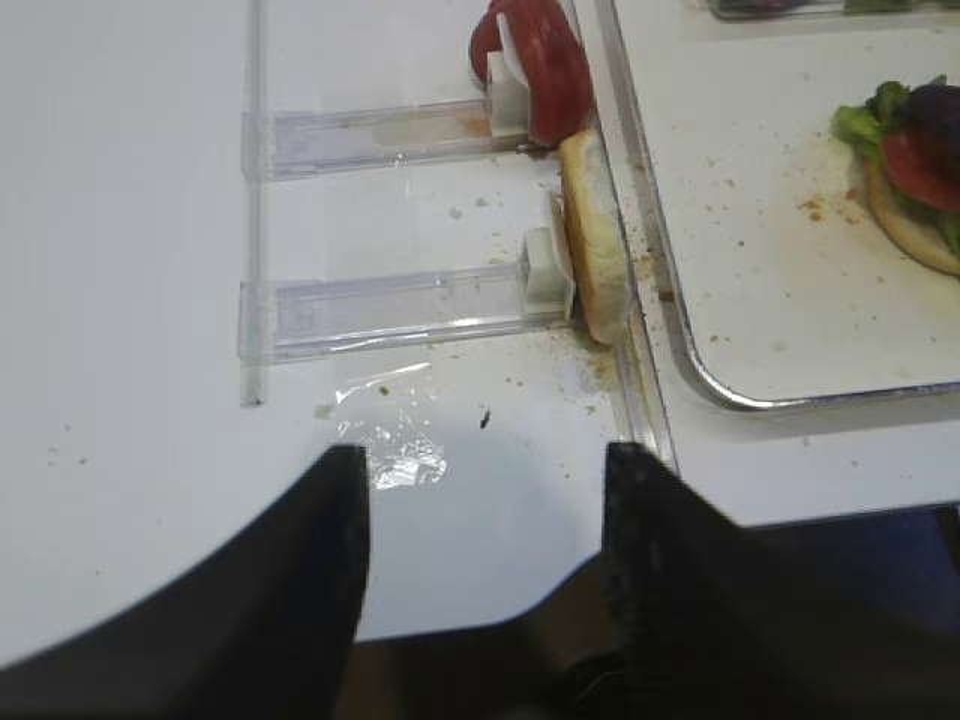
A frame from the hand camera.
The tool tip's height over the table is twenty centimetres.
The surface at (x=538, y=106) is four centimetres above the table.
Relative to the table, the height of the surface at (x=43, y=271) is zero centimetres.
